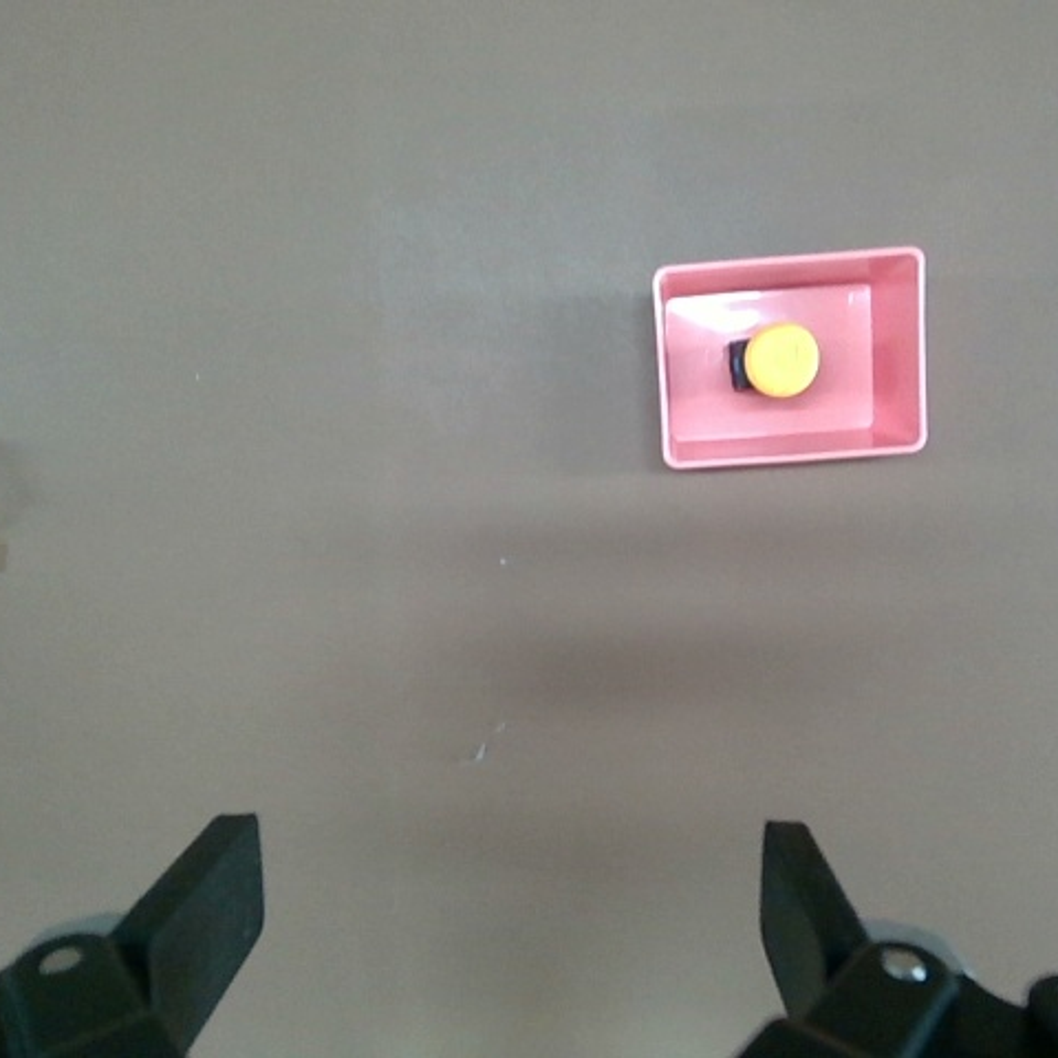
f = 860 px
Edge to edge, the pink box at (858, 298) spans 6.0 inches.
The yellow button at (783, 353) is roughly 1.5 inches across.
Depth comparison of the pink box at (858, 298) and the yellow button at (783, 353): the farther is the pink box.
